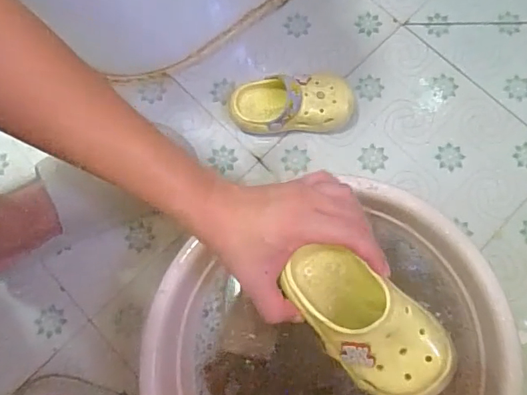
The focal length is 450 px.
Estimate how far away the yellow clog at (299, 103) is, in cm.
60.9
